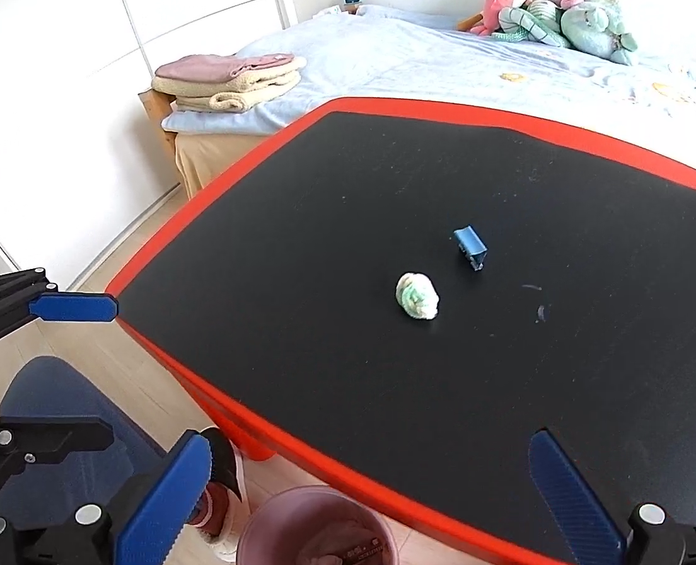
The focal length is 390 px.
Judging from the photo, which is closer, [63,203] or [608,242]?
[608,242]

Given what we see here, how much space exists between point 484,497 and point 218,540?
54.5cm

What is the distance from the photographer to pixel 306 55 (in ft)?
3.210

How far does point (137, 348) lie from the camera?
973mm

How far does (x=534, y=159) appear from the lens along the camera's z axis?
39.7cm

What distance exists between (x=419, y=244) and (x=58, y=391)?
1.229ft

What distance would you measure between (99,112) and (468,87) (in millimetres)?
1284

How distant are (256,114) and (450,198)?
23.85 inches

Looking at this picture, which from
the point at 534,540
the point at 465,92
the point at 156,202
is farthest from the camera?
the point at 156,202

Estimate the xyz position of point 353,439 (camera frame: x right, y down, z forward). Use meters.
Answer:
(0.003, 0.094, 0.220)

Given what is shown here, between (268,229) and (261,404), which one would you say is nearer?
(261,404)

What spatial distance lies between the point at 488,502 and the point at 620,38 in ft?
4.514

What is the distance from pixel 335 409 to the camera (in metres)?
0.237

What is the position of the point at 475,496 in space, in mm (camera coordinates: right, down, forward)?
(70, 116, 180)

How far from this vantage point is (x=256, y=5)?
1546 mm

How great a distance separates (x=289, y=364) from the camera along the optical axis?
0.268 m

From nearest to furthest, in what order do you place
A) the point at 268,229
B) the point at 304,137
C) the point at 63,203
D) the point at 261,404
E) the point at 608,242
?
the point at 261,404 → the point at 608,242 → the point at 268,229 → the point at 304,137 → the point at 63,203

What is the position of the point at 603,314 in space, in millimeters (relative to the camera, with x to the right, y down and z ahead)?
(189, 19, 242)

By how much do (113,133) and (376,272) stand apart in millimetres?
1439

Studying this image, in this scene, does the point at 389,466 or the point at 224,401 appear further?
the point at 224,401

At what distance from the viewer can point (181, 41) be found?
4.333 ft

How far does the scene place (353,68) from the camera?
945 mm

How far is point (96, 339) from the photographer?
3.413 ft
